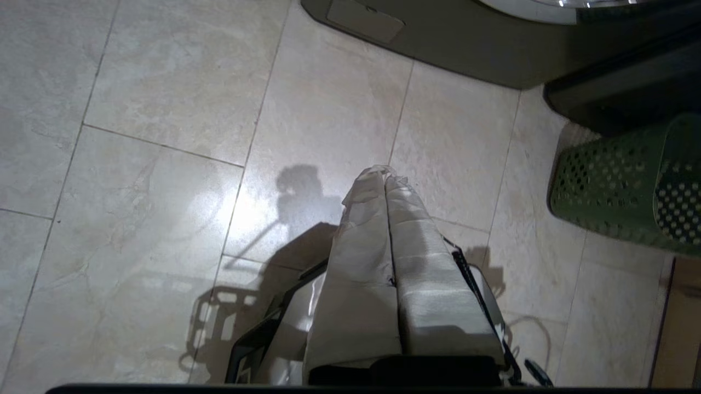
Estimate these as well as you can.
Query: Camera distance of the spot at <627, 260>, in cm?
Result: About 113.6 centimetres from the camera.
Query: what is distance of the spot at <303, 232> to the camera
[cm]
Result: About 88.8 centimetres from the camera.
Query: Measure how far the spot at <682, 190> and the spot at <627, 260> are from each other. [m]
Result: approx 0.261 metres
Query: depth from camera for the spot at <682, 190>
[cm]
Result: I'd estimate 101.8 centimetres.
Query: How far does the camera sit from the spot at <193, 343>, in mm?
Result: That's 835 millimetres.
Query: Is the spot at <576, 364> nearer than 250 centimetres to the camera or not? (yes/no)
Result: Yes
